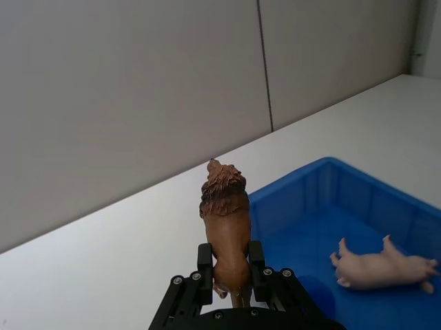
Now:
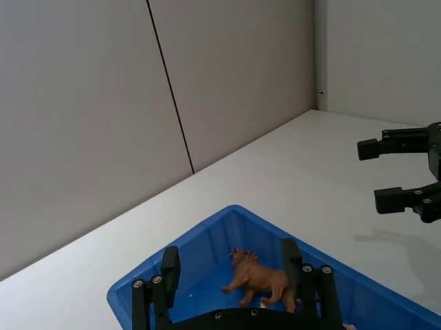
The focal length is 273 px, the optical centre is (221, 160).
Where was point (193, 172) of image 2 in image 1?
[272, 130]
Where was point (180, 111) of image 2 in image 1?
[268, 65]
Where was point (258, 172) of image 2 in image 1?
[342, 134]
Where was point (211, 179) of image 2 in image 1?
[292, 137]
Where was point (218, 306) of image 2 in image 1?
[308, 249]
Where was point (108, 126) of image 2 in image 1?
[202, 75]
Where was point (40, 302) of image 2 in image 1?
[143, 225]
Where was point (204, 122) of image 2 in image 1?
[289, 79]
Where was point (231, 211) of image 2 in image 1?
[327, 162]
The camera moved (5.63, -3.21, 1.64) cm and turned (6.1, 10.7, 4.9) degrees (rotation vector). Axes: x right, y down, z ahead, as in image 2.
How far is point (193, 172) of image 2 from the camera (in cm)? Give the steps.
Match in image 1: (272, 130)
Lens distortion: small
Without the rotation = (272, 130) rotated by (-6.1, -10.7, -4.9) degrees = (219, 157)
Shift in x = 219 − 193 = 26 px
Pixels from centre = 219 − 221 = -2 px
Depth = (focal length × move right − pixels from centre × move ahead) ÷ shift = (273 × 5.63 − (-2) × 1.64) ÷ 26 = (1536.99 − (-3.28)) ÷ 26 = 1540.27 ÷ 26 = 59.2 cm
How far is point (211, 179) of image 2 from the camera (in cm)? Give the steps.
Match in image 1: (292, 137)
Lens distortion: small
Without the rotation = (292, 137) rotated by (-6.1, -10.7, -4.9) degrees = (238, 163)
Shift in x = 238 − 211 = 27 px
Pixels from centre = 238 − 221 = 17 px
Depth = (focal length × move right − pixels from centre × move ahead) ÷ shift = (273 × 5.63 − 17 × 1.64) ÷ 27 = (1536.99 − 27.88) ÷ 27 = 1509.11 ÷ 27 = 55.9 cm
